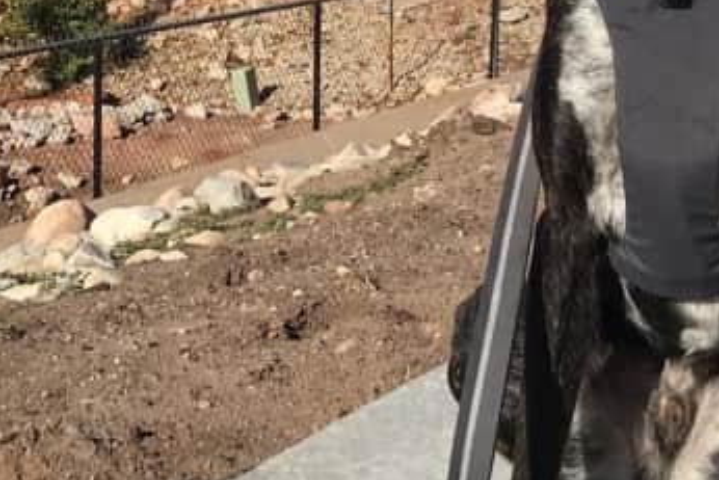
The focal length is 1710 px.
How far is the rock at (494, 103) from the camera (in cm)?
1005.5
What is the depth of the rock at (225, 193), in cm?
956.2
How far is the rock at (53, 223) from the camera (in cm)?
959.4
